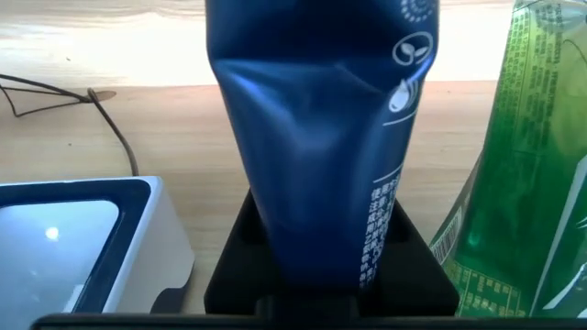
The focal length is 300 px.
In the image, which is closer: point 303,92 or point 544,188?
point 303,92

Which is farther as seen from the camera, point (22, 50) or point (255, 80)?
point (22, 50)

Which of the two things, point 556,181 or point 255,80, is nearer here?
point 255,80

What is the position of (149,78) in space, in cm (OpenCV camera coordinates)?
(-21.3, -12.9, 45.0)

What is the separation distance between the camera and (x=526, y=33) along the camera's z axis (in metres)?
0.085

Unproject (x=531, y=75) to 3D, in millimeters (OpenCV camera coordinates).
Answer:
(67, -25, 84)

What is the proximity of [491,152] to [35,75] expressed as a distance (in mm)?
597

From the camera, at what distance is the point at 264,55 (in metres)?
0.051

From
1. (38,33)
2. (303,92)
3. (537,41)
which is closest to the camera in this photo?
(303,92)

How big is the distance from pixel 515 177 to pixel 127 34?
0.481 metres

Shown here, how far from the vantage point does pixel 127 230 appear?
0.123 m

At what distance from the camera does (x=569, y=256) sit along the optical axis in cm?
8.8

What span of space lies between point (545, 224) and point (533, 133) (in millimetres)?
28

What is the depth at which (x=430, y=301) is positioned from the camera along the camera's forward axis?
2.57 inches

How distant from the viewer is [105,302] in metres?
0.101

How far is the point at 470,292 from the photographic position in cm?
11.7

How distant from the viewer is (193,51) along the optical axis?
0.424 meters

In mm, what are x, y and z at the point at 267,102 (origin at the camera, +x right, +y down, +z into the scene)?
(-4, -11, 53)

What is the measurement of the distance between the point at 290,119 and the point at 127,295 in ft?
0.322

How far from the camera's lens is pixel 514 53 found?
0.089 meters

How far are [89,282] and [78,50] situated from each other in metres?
0.456

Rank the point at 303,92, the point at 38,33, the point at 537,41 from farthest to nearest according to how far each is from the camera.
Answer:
1. the point at 38,33
2. the point at 537,41
3. the point at 303,92

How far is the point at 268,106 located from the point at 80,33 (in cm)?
50.3
